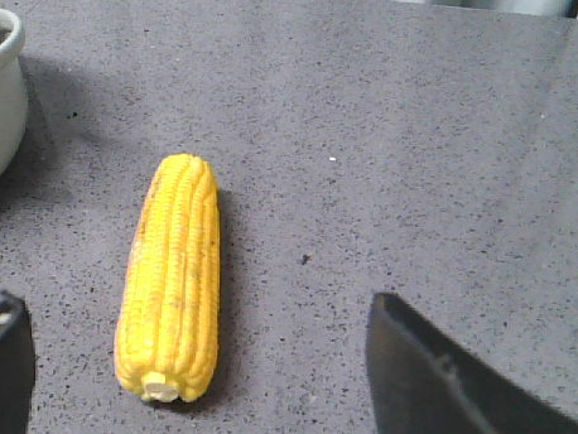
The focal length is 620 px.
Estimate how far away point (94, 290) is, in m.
0.36
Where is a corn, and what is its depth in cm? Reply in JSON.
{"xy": [165, 340], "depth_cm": 28.4}
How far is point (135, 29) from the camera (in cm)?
59.3
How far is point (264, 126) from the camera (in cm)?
47.1
